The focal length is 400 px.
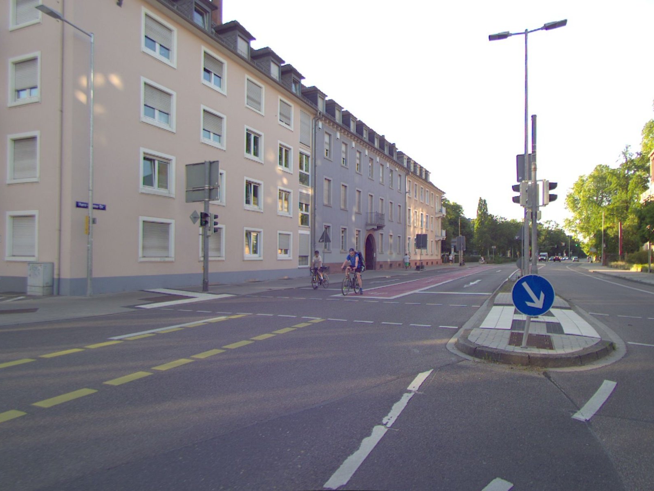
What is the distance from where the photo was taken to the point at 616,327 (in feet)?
26.1

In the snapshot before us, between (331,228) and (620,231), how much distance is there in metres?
53.6

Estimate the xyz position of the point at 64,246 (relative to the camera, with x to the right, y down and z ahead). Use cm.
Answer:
(-875, 3, 1385)

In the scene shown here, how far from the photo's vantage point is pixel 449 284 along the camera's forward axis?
738 inches

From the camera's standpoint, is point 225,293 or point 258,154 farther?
point 258,154

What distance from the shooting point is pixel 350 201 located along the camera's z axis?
34.5 meters

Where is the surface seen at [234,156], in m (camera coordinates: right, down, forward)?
(-4.80, -4.44, 21.27)

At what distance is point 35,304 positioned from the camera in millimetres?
11354

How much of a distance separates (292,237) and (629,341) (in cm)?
2115

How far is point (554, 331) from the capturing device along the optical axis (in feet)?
22.2

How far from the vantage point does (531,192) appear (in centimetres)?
935

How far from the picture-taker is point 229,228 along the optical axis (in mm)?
21010

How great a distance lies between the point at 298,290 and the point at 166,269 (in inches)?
228

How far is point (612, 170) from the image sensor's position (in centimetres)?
7347

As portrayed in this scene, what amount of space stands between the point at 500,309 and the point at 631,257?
4736 cm

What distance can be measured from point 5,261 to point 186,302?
7.94 metres

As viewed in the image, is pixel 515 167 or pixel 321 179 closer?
pixel 515 167

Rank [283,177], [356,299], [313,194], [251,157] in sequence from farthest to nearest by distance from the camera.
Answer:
[313,194], [283,177], [251,157], [356,299]

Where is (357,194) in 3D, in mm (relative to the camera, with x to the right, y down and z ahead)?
(2774, -4448, 36272)

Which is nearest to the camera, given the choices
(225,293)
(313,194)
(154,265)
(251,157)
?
(225,293)

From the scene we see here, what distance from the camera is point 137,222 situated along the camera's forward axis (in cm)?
1610

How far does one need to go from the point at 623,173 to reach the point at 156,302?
88706 mm

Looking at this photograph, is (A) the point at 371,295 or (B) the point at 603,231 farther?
(B) the point at 603,231
